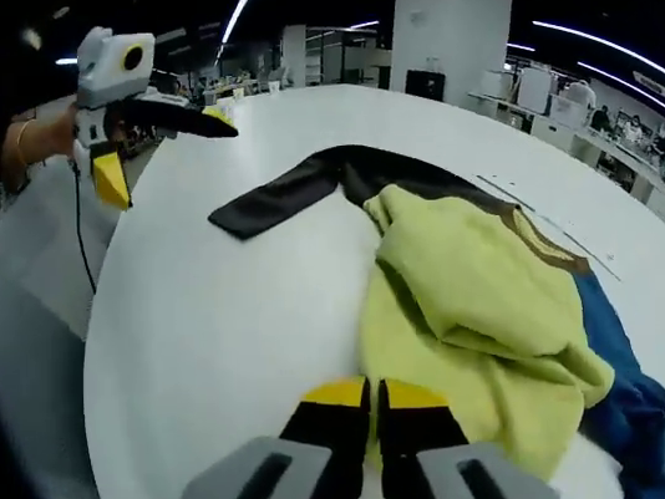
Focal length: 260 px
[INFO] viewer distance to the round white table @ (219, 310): 193 mm.
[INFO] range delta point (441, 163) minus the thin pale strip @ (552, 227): 142 mm.
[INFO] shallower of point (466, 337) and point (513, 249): Point (466, 337).
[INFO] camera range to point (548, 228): 258 mm.
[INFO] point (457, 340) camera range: 141 mm.
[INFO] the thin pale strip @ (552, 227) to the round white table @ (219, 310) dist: 398 mm.
